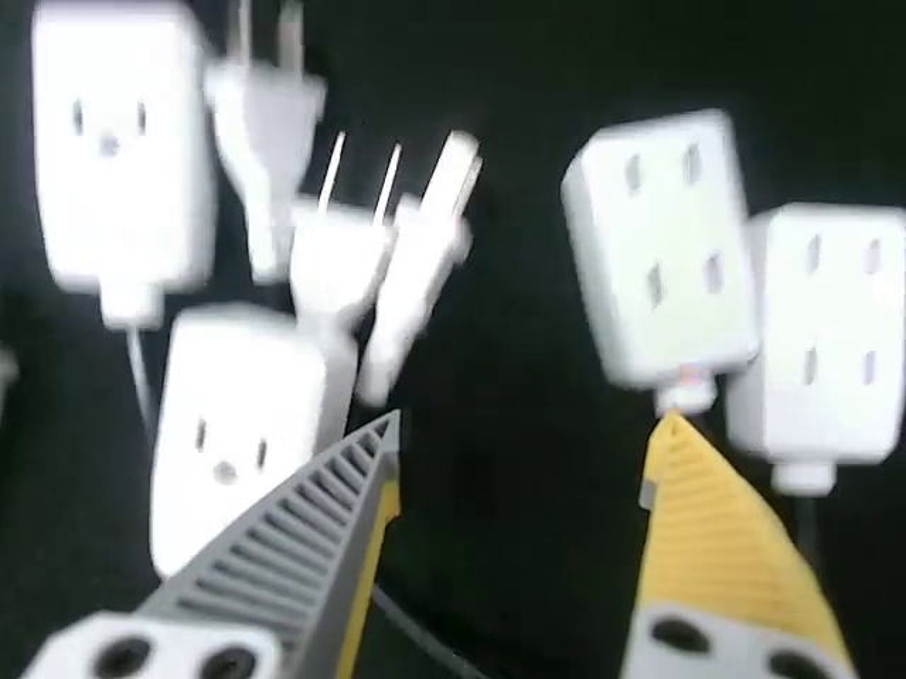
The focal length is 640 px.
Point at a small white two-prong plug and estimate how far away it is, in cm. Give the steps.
Pixel: (265, 106)
Opposite edges: (218, 150), (313, 128)
Size in the image = sqrt((313 - 218)**2 + (150 - 128)**2) = 98 px
Real size ~ 2.1 cm
Depth = focal length * real size / size in the image = 640 * 2.1 / 98 = 13.7 cm
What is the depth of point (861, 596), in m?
0.143
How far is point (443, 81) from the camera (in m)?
0.146
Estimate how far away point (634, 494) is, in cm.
14.2
